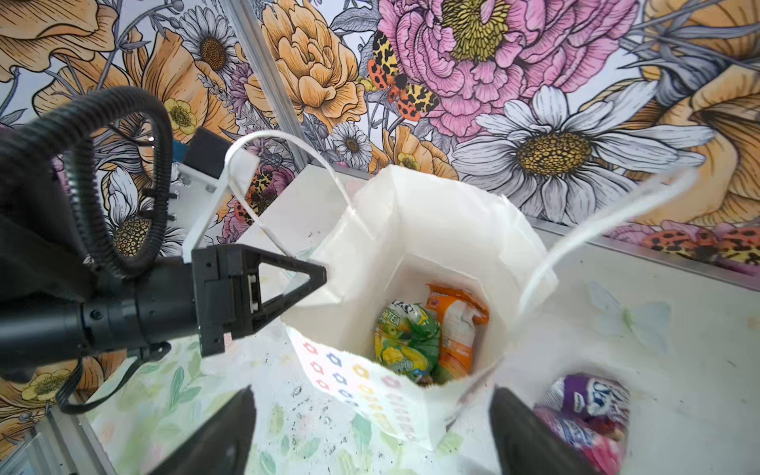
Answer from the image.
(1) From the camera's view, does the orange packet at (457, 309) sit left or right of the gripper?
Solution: Right
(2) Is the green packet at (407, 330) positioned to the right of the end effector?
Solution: Yes
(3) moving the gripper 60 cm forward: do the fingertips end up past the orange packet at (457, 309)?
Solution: Yes
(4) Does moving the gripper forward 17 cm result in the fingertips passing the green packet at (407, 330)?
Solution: No
